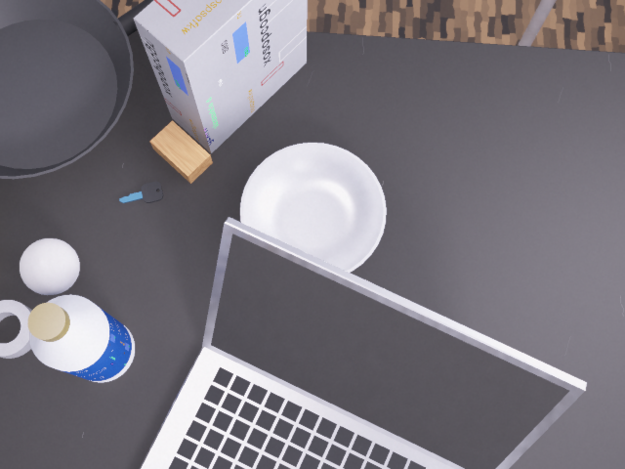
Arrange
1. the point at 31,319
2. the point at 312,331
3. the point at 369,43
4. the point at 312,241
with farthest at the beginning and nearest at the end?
the point at 369,43
the point at 312,241
the point at 312,331
the point at 31,319

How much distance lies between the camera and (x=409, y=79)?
85.7 centimetres

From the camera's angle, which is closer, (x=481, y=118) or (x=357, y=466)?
(x=357, y=466)

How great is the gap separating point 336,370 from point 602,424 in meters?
0.283

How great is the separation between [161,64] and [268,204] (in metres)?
0.190

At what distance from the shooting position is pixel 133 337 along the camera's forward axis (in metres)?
0.770

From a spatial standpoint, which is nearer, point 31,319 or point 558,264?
point 31,319

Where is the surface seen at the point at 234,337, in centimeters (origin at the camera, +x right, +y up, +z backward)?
(-7.5, -9.9, -72.1)

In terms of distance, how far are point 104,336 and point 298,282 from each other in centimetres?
17.7

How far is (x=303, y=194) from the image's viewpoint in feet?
2.662

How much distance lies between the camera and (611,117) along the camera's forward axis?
2.778 feet

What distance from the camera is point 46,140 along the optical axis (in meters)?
0.825

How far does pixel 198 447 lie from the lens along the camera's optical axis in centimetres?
72.9

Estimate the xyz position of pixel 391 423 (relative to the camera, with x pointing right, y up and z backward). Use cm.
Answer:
(7.5, -18.1, -71.5)

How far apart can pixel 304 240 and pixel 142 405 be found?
23.6cm

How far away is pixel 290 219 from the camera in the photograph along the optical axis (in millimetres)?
803

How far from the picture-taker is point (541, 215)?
813 mm
